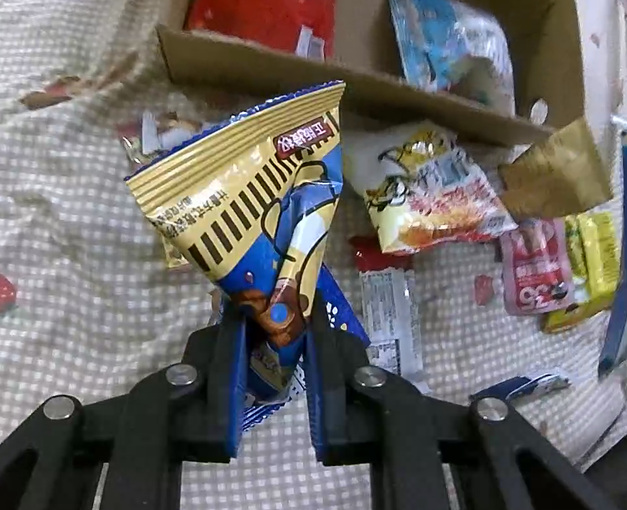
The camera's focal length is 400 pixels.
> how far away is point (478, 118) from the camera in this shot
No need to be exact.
Somewhere near 0.22 meters.
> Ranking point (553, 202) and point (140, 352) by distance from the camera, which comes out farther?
Probably point (553, 202).
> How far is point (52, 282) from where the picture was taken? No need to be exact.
Approximately 0.18 meters.
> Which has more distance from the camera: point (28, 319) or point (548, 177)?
Point (548, 177) is the farther one.
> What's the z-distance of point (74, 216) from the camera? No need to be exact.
Roughly 0.19 meters.
